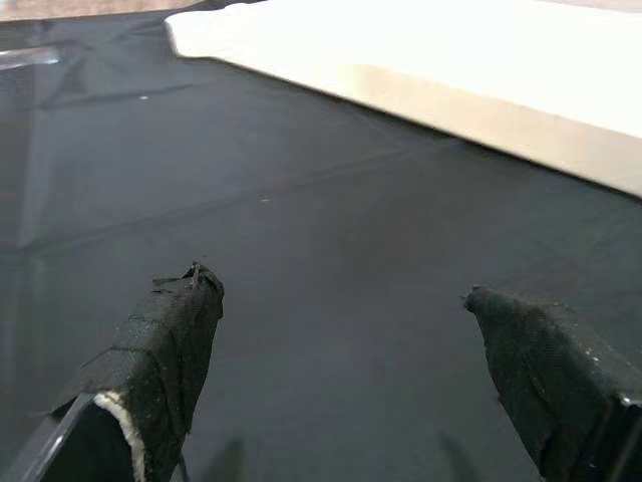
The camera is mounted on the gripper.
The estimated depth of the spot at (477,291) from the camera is 10 centimetres.
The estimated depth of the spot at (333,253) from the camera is 21 centimetres.
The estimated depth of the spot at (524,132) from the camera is 27 centimetres.
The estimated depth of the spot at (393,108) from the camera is 32 centimetres.
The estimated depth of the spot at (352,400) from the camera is 16 centimetres.
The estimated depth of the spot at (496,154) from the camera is 29 centimetres.
